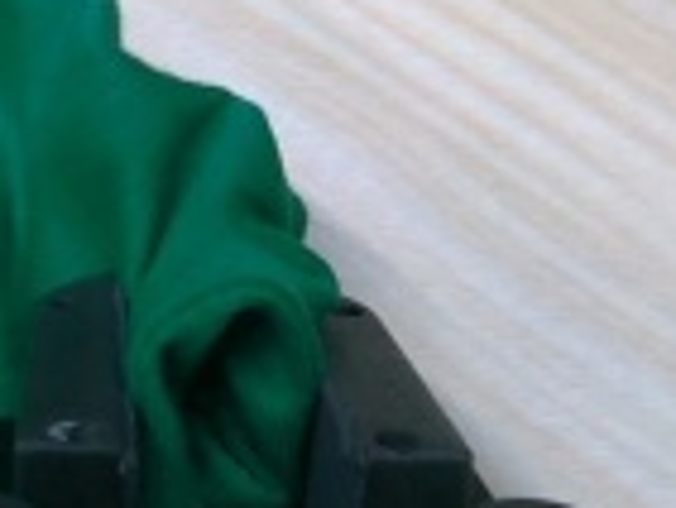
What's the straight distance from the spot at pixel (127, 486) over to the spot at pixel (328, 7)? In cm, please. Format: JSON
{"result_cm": 8.9}
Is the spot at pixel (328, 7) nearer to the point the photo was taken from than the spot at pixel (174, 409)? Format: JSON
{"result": false}
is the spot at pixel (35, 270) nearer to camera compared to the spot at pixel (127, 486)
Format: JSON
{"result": false}
